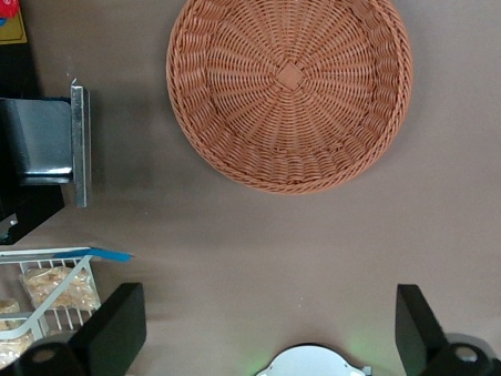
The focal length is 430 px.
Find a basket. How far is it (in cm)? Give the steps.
Pixel: (288, 53)
Edge pixels: (167, 70), (411, 70)
Span in pixels = 411 − 167 = 244 px
Physical span ≈ 28.8 cm
Distance from the camera = focal length × physical span ÷ span in pixels = 430 × 28.8 ÷ 244 = 50.8 cm
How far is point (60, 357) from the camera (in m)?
0.105
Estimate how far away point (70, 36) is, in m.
0.561
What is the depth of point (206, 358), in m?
0.737
